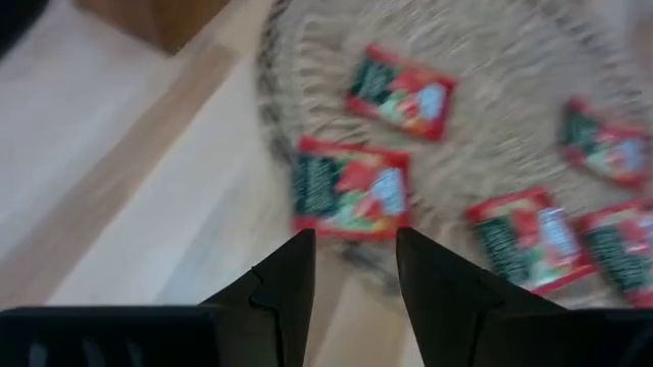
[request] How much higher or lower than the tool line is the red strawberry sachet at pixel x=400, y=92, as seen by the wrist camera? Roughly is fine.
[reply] 4 cm up
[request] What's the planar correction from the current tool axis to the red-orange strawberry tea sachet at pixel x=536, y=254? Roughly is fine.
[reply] 12 cm right, 6 cm down
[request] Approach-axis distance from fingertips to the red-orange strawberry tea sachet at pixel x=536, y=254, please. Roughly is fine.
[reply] 9 cm
